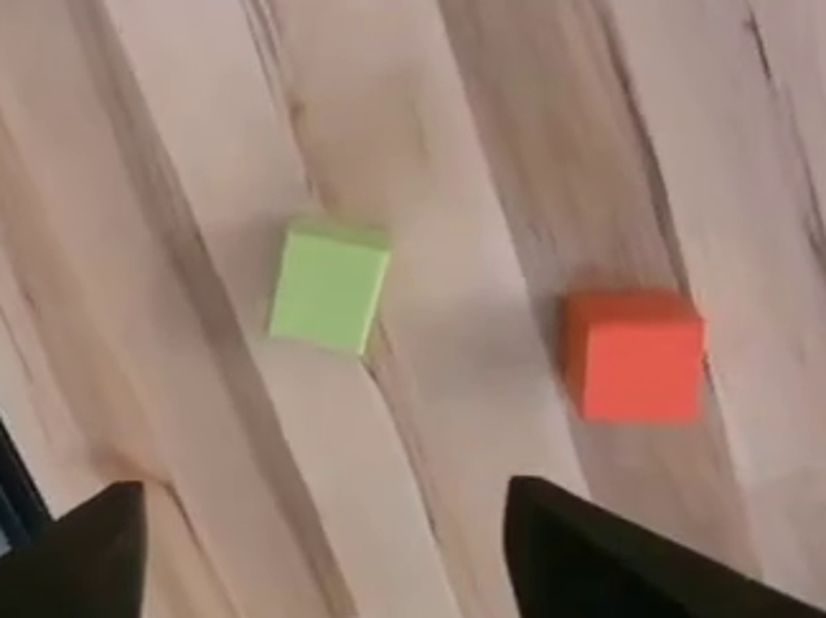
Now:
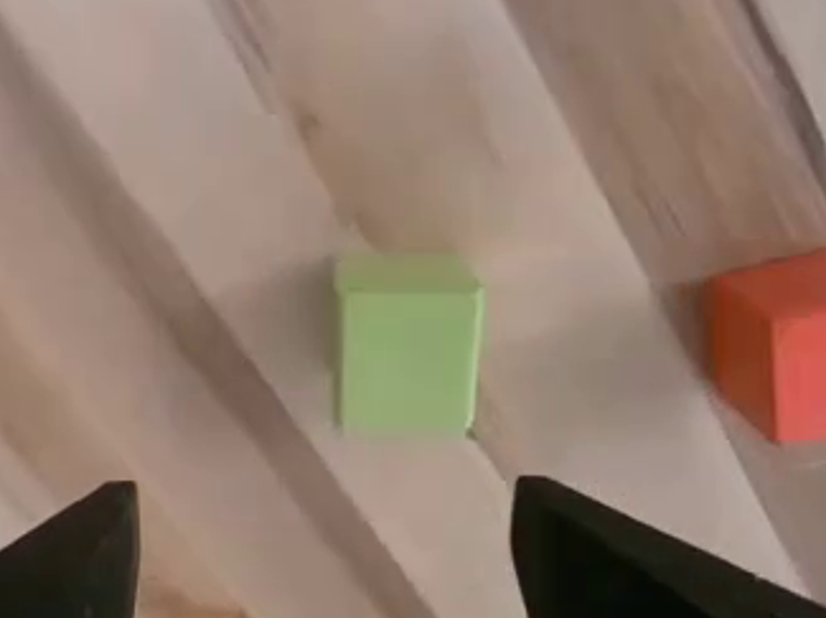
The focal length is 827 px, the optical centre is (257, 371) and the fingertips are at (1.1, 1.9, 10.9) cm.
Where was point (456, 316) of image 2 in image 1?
[365, 268]
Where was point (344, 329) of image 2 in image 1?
[283, 260]
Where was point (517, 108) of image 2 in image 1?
[449, 131]
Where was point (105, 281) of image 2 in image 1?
[125, 192]
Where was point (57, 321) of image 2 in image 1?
[82, 213]
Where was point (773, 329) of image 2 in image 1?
[590, 329]
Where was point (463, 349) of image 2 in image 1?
[366, 294]
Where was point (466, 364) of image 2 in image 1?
[366, 306]
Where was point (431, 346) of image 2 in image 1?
[344, 289]
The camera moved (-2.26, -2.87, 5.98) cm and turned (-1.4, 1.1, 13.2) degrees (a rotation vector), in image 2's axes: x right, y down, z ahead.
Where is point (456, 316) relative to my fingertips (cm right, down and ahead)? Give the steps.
In image 1: (365, 268)
Lens distortion: small
Without the rotation = (365, 268) rotated by (1.4, -1.1, -13.2) degrees = (321, 228)
Shift in x = 321 - 456 = -135 px
Pixels from centre = 321 - 257 = 64 px
Depth = (focal length * move right - pixels from centre * move ahead) / shift = (827 * (-2.26) - 64 * 5.98) / (-135) = (-1869.02 - 382.72) / (-135) = -2251.74 / (-135) = 16.7 cm
Right of the camera = (x - centre x) * depth / focal length = (456 - 257) * 16.7 / 827 = 4.0 cm
Down from the camera = (y - centre y) * depth / focal length = (316 - 371) * 16.7 / 827 = -1.1 cm
Offset = (right, down, depth) - fingertips = (4.0, -1.1, 16.7) - (1.1, 1.9, 10.9) = (2.9, -3.0, 5.8) cm
Is that point where the fingertips would close? no
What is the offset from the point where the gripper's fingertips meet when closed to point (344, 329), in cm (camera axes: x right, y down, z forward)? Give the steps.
In image 1: (283, 260)
Lens distortion: small
Without the rotation = (283, 260) rotated by (1.4, -1.1, -13.2) degrees = (239, 238)
Shift in x = 239 - 344 = -105 px
Pixels from centre = 239 - 257 = -18 px
Depth = (focal length * move right - pixels from centre * move ahead) / shift = (827 * (-2.26) - (-18) * 5.98) / (-105) = (-1869.02 - (-107.64)) / (-105) = -1761.38 / (-105) = 16.8 cm
Right of the camera = (x - centre x) * depth / focal length = (344 - 257) * 16.8 / 827 = 1.8 cm
Down from the camera = (y - centre y) * depth / focal length = (329 - 371) * 16.8 / 827 = -0.9 cm
Offset = (right, down, depth) - fingertips = (1.8, -0.9, 16.8) - (1.1, 1.9, 10.9) = (0.7, -2.8, 5.9) cm
Is that point where the fingertips would close? no
